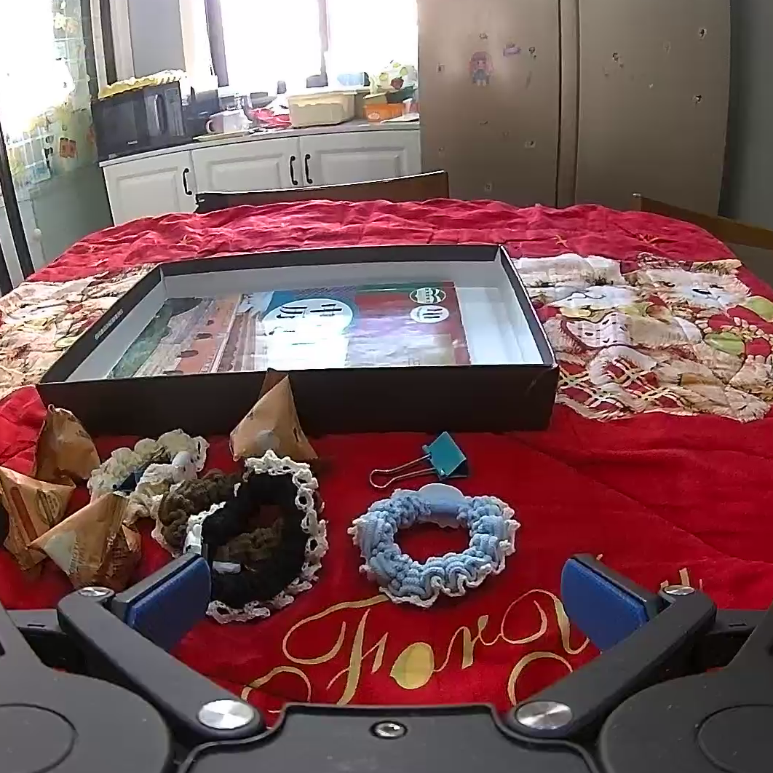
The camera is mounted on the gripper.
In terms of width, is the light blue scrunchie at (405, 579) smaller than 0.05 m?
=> Nope
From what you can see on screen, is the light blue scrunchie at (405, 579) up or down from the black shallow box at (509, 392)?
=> Down
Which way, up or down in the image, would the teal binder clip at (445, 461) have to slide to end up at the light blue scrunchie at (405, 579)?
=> Down
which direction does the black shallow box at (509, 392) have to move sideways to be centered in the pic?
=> Left
